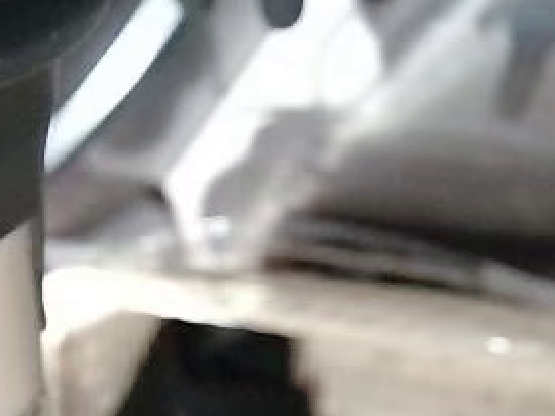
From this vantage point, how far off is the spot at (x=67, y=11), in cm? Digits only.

6.5

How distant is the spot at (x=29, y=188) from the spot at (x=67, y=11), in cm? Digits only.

2.7

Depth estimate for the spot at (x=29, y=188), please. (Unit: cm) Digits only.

8.1

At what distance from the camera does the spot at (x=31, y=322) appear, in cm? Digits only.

9.4

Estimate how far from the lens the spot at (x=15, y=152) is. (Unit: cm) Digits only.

7.5

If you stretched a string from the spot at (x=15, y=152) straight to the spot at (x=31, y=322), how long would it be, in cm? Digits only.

3.1

